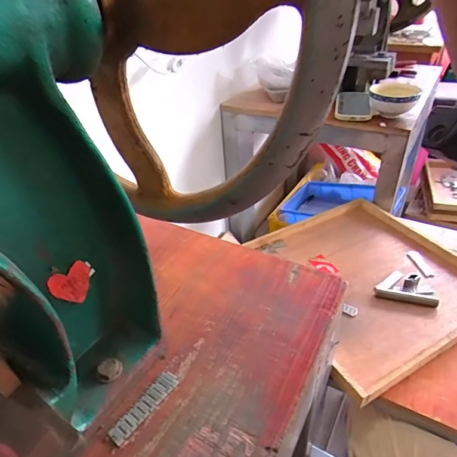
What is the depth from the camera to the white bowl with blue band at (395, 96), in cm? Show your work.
Edges: (369, 92), (422, 92)
True size across the view ~ 12.4 cm
Apparent size = 422 - 369 = 53 px
Focal length ~ 360 px
Distance from the camera = focal length * true size / apparent size = 360 * 12.4 / 53 = 84.2 cm
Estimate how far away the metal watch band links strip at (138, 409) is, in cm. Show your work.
Edges: (173, 373), (111, 442)
True size across the view ~ 8.8 cm
Apparent size = sqrt((173 - 111)**2 + (442 - 373)**2) = 93 px
Distance from the camera = focal length * true size / apparent size = 360 * 8.8 / 93 = 34.1 cm
